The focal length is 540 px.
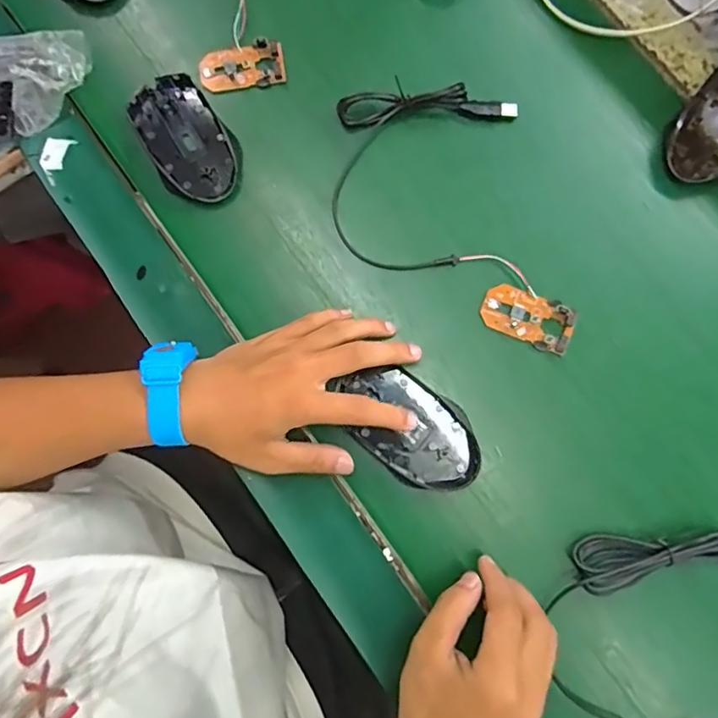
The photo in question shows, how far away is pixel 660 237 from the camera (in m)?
0.423

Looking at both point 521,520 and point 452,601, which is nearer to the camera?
point 452,601

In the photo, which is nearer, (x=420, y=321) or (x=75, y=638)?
(x=75, y=638)

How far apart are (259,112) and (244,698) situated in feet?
1.612

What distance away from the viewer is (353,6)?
45.7 cm

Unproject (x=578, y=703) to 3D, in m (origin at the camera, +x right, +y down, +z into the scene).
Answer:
(0.150, 0.233, 0.376)

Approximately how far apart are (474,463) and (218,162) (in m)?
0.308

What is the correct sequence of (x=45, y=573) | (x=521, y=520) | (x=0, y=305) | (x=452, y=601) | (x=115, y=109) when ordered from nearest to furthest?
(x=45, y=573), (x=452, y=601), (x=521, y=520), (x=115, y=109), (x=0, y=305)

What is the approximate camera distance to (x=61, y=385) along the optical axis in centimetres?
37.9

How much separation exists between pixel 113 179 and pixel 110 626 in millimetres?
325

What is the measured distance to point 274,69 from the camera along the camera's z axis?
1.425 feet

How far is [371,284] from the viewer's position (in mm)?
416

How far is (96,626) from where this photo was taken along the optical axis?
33.5 cm

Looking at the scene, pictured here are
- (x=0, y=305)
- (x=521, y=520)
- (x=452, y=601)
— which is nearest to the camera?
(x=452, y=601)

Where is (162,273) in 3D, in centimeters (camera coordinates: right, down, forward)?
(-15.1, -6.7, 42.0)

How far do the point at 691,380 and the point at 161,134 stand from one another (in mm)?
466

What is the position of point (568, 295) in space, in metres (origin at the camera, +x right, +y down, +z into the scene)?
(0.166, -0.050, 0.419)

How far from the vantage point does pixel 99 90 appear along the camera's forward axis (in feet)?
1.433

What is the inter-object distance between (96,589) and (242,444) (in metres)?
0.117

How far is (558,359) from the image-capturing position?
1.332ft

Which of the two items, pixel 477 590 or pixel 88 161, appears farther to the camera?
pixel 88 161

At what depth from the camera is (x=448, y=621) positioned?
1.106 ft

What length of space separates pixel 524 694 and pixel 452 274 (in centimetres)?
27.1
